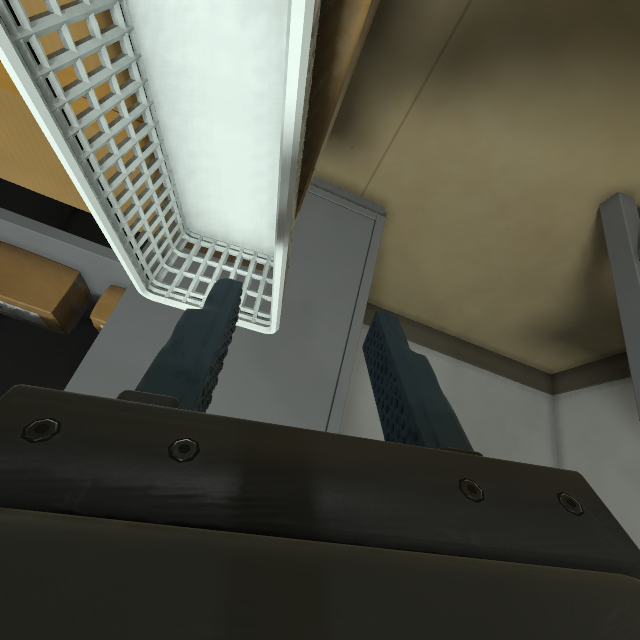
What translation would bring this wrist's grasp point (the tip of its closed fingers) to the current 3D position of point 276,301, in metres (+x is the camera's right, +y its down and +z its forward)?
(-0.026, -0.012, 0.105)

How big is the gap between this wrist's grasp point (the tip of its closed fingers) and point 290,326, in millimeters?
550

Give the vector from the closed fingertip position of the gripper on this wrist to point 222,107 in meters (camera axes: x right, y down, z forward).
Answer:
(-0.054, -0.129, 0.063)

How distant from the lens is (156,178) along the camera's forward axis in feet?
0.859

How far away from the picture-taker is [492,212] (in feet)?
2.827

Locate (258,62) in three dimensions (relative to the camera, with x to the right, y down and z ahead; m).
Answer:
(-0.033, -0.138, 0.188)

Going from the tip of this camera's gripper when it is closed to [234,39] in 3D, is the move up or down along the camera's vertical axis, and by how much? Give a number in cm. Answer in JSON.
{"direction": "up", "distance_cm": 14.3}

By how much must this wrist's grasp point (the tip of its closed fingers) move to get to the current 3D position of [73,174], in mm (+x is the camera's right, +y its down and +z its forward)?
(-128, -78, 39)

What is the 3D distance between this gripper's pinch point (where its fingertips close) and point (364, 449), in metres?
0.092

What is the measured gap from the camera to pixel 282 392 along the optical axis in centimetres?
64.2

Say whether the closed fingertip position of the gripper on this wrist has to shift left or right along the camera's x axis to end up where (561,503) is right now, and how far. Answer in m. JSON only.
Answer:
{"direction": "right", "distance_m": 0.051}

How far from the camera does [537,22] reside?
54.6cm

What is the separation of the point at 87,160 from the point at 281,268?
0.405ft

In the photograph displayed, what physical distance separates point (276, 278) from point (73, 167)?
125 mm

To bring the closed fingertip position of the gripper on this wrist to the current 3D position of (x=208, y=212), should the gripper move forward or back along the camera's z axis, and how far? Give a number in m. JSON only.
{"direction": "forward", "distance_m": 0.150}

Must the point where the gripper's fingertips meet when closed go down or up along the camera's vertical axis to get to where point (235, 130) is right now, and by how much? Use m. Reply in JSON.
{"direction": "up", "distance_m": 0.121}

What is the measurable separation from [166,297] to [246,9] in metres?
0.215

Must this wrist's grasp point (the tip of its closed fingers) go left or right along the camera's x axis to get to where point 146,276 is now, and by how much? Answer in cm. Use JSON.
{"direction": "left", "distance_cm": 14.2}

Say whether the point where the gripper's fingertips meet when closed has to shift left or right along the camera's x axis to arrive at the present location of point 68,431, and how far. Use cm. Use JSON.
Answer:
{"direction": "left", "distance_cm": 3.2}

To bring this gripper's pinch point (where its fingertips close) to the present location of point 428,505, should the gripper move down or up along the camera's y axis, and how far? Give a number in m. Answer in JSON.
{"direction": "down", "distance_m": 0.032}
